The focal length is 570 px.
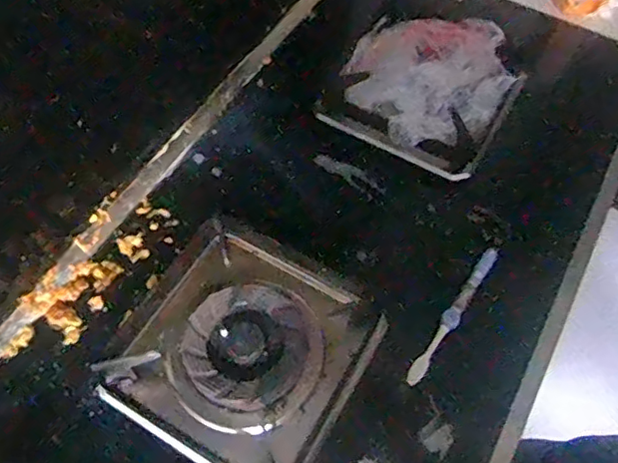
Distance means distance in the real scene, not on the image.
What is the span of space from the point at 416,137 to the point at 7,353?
0.496 m

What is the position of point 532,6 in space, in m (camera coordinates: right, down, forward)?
(0.327, -0.330, 0.833)

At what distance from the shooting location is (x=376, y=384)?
21.89 inches

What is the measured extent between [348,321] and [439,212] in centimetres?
17.7

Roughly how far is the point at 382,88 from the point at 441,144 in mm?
96

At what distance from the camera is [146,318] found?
594 mm

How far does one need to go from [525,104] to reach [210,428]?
526 mm

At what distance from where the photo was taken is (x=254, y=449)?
0.532 m

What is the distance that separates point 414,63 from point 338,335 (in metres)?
0.340

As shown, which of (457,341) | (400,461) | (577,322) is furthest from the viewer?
(577,322)

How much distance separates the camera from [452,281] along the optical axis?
1.994 ft

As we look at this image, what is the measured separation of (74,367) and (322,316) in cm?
25.4

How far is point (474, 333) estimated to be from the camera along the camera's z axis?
22.75 inches

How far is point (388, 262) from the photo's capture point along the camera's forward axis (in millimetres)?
625

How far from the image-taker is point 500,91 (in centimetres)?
70.0

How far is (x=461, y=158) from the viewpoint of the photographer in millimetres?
677

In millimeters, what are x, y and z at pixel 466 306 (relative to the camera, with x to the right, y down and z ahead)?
(164, 78, 592)

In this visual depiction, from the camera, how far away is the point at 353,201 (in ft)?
2.199

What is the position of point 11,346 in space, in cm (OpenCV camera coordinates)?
(-29.9, 11.6, 57.2)

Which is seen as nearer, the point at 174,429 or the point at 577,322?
the point at 174,429

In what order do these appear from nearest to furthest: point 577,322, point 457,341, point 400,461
point 400,461 < point 457,341 < point 577,322

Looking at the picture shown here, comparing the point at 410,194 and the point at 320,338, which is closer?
the point at 320,338

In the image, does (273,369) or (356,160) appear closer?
(273,369)
